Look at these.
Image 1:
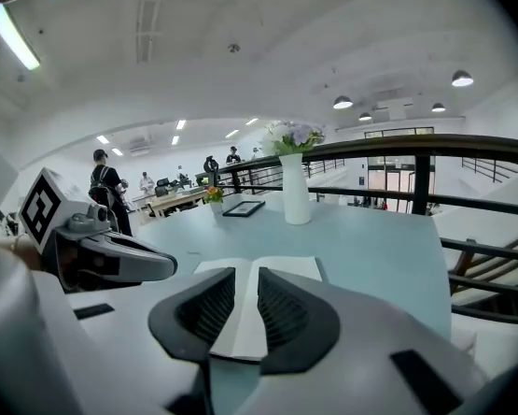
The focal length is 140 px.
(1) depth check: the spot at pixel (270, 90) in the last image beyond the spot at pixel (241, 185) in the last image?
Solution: Yep.
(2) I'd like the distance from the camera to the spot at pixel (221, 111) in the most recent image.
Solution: 2.42 m.
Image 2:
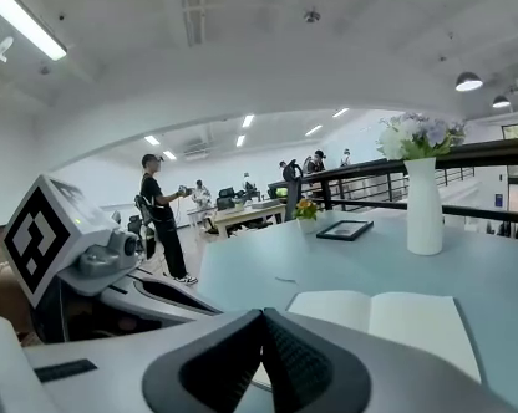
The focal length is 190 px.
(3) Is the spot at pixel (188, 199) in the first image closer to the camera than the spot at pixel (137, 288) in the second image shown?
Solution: Nope.
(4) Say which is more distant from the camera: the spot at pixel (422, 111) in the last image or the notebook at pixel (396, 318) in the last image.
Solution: The spot at pixel (422, 111) in the last image.
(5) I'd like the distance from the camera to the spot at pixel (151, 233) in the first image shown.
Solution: 0.61 m.
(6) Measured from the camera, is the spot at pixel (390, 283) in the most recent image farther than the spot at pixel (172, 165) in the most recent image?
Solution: Nope.
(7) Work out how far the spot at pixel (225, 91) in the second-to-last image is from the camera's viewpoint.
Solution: 2.27 m.
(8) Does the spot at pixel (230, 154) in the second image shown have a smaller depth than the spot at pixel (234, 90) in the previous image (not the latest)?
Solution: Nope.
